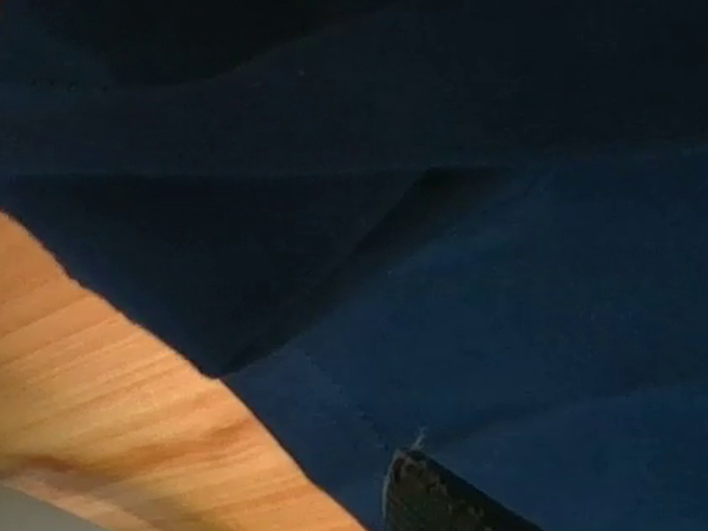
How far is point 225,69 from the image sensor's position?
18.4 cm

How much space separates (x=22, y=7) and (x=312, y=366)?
0.316 ft

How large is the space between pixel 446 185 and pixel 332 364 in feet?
0.176

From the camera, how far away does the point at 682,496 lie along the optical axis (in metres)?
0.243

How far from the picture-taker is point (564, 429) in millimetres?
237

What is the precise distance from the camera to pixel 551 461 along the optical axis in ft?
0.800

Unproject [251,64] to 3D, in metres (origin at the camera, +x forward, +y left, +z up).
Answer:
(0.181, 0.017, 0.033)

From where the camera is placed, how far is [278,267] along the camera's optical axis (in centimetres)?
20.5

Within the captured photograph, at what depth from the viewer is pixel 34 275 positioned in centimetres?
23.4

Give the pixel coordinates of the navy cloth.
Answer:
(672, 96)

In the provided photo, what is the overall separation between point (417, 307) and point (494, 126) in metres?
0.053

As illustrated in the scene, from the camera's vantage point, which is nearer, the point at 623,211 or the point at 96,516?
the point at 623,211

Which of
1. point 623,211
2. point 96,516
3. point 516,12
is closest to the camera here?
point 516,12

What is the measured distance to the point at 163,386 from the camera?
0.252 meters

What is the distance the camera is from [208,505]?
280 millimetres

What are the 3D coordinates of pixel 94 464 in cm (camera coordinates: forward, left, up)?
(27.8, 6.8, -5.3)

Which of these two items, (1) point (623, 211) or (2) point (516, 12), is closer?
(2) point (516, 12)

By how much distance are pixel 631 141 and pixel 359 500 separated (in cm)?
12.2
